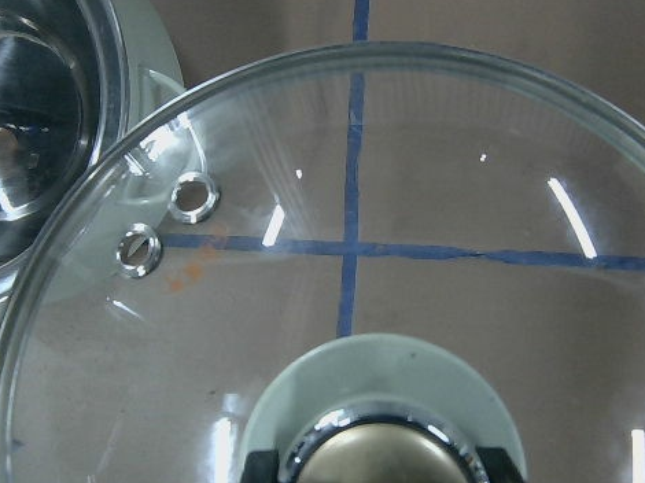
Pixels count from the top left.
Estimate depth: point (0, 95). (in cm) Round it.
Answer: Approximately 41 centimetres.
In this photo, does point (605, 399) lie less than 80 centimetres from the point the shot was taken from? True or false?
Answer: True.
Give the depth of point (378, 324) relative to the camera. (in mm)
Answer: Approximately 447 millimetres.
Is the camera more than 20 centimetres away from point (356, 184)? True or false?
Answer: True.
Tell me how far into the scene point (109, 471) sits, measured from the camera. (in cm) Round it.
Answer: Approximately 22 centimetres.
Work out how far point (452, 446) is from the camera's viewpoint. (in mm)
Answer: Approximately 127 millimetres.
